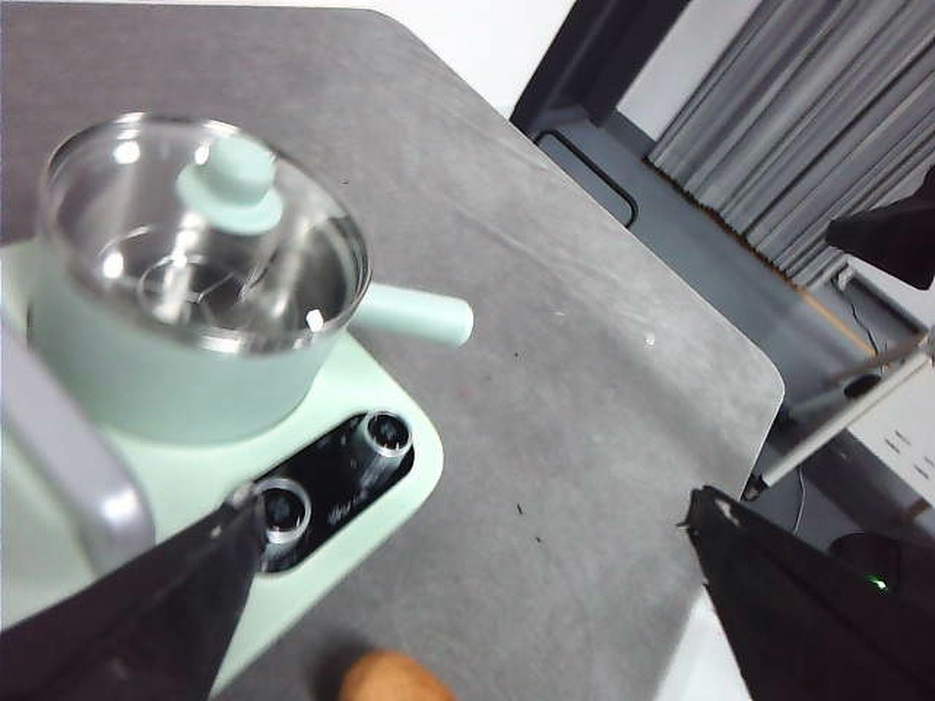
> Depth reading at the lid? I need it in cm. A rough figure will do.
That's 32 cm.
> Please state the horizontal and vertical adjustment that aligns the gripper's axis with the lid. I need it in cm. A rough figure will do.
Go 12 cm left and 2 cm up.
